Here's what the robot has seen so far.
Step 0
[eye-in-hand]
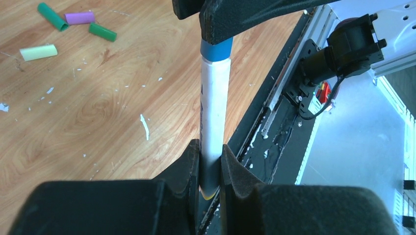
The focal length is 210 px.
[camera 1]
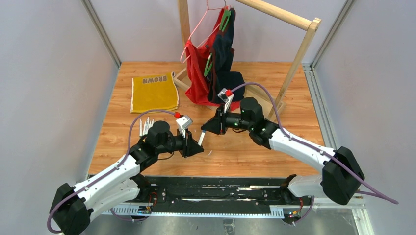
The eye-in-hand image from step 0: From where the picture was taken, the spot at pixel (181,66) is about thirty-one centimetres away.
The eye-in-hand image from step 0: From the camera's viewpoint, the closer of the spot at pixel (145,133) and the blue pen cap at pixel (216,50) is the blue pen cap at pixel (216,50).
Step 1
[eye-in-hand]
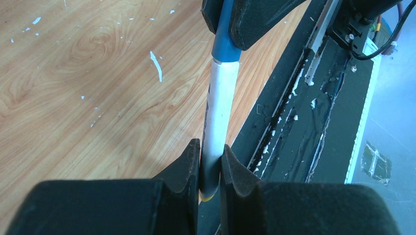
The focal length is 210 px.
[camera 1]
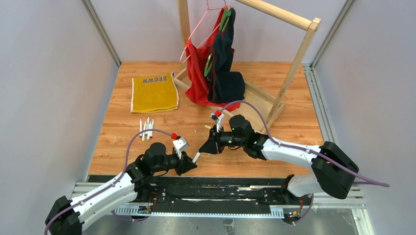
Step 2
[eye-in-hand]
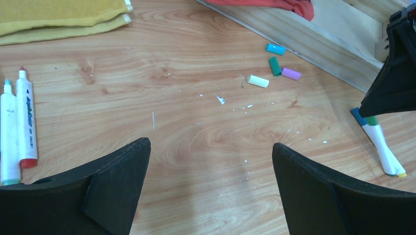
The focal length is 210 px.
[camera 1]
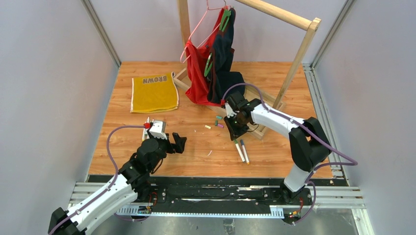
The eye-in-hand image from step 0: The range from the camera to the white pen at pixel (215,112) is ten centimetres.
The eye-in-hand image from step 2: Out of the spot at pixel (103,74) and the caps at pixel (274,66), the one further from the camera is the caps at pixel (274,66).
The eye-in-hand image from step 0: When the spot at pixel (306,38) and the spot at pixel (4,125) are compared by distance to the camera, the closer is the spot at pixel (4,125).
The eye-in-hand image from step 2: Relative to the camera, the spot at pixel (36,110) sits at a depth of twenty-two centimetres.
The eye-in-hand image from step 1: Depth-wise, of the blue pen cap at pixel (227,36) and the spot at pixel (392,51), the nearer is the blue pen cap at pixel (227,36).
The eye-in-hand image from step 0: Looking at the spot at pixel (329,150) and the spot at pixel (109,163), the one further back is the spot at pixel (329,150).
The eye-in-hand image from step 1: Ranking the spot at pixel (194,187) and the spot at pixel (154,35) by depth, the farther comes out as the spot at pixel (154,35).
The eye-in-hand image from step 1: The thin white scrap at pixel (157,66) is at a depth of twenty-one centimetres.
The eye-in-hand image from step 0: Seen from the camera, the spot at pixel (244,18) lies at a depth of seven centimetres.
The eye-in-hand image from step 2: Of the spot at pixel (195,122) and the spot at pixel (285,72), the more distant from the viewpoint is the spot at pixel (285,72).
